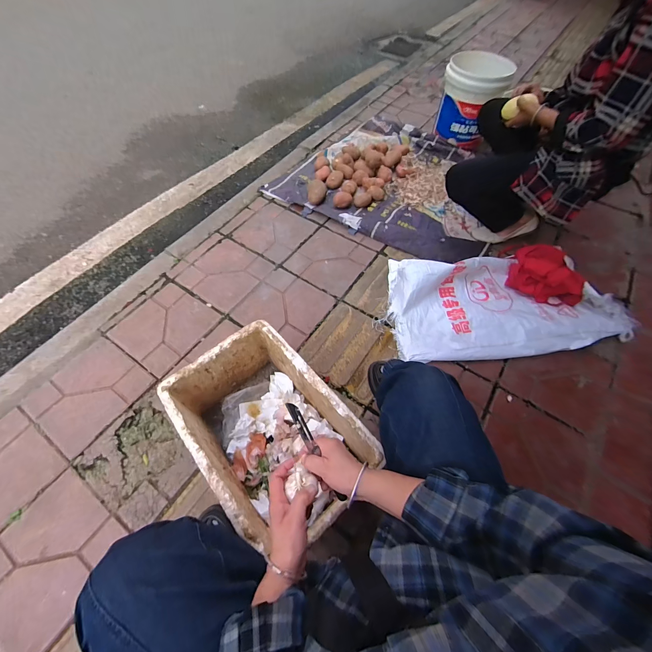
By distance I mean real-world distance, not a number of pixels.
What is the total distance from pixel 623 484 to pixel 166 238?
1.874 meters

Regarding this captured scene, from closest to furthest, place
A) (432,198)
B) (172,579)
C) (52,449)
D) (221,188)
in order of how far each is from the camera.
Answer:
(172,579)
(52,449)
(432,198)
(221,188)

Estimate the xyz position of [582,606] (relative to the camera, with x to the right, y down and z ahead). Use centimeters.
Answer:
(17.3, 18.9, 19.7)

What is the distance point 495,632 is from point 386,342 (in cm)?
85.7

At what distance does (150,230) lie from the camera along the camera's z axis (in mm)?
1384

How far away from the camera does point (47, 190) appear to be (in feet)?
4.858

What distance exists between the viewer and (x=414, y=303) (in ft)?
3.469

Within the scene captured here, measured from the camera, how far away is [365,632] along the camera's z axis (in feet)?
0.932

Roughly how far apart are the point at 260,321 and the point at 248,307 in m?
0.363

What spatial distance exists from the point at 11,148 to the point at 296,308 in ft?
6.743

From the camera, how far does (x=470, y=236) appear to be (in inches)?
51.07

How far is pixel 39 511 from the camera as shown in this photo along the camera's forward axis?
2.586 feet

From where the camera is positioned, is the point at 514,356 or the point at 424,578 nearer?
the point at 424,578

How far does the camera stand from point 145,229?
4.569ft

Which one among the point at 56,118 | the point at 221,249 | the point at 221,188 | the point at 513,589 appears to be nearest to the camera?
the point at 513,589

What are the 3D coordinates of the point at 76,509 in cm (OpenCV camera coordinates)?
(-66.9, 49.3, 78.4)

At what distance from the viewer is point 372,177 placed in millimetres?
1439

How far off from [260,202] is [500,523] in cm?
144.0

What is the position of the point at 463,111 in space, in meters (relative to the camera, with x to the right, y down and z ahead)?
(0.663, -1.031, 1.407)

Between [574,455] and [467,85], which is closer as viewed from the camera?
[574,455]

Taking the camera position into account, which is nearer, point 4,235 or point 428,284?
point 428,284

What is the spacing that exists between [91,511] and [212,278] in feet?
2.656

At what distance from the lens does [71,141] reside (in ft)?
5.715
